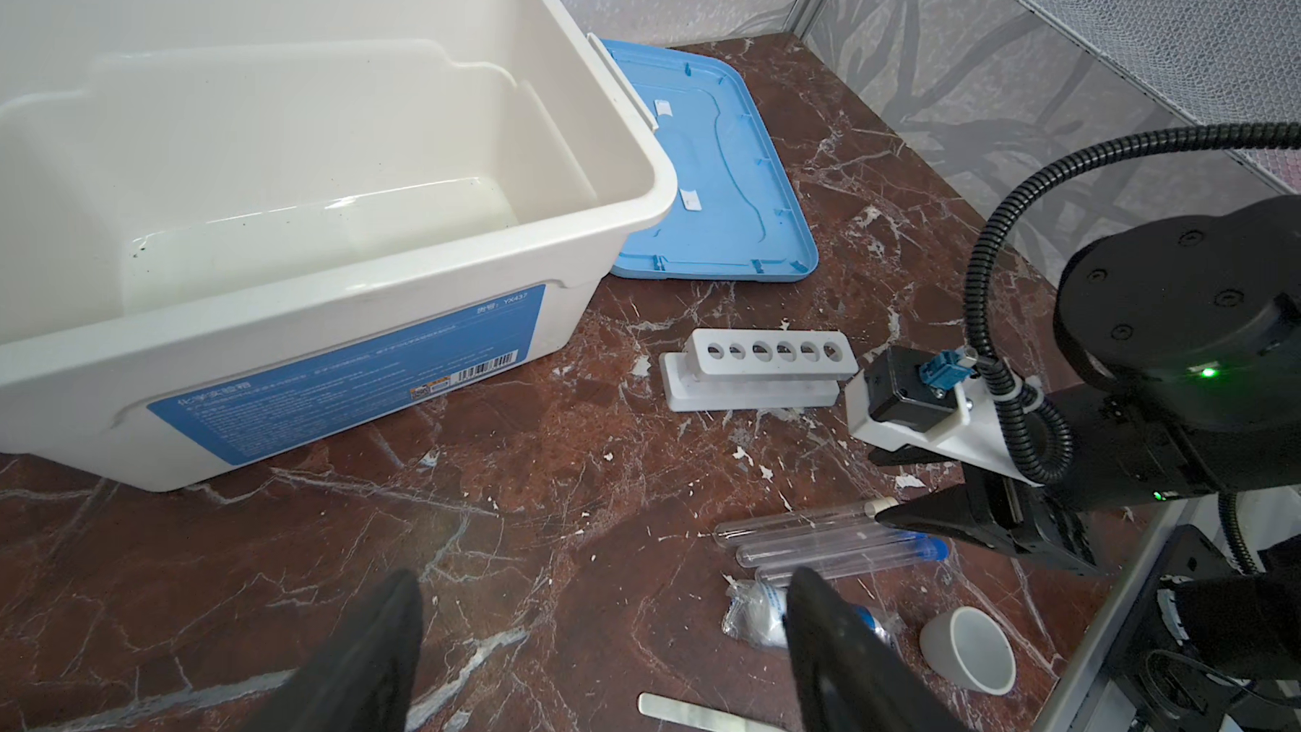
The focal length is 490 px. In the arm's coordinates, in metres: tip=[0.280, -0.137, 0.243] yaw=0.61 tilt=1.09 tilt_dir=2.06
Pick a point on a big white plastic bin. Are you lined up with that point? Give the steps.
Big white plastic bin: at (288, 308)
Spot straight below the gripper: (509, 659)
Error right in the picture ≈ -0.101 m
Error up in the picture ≈ 0.091 m
Picture right, in the arm's axes = (cos(yaw), sin(yaw)) = (cos(0.61), sin(0.61)) = (0.820, 0.573)
Picture up, in the arm's axes = (-sin(yaw), cos(yaw)) = (-0.573, 0.820)
Move = error right × picture right + error up × picture up = -0.101 × (0.820, 0.573) + 0.091 × (-0.573, 0.820) = (-0.135, 0.017) m
Goal = tip + move = (0.280, -0.137) + (-0.135, 0.017) = (0.145, -0.120) m
Distance to move = √((-0.135)² + 0.017²) = 0.136 m
Lined up (within 0.02 m)? 0.136 ≥ 0.02, so no
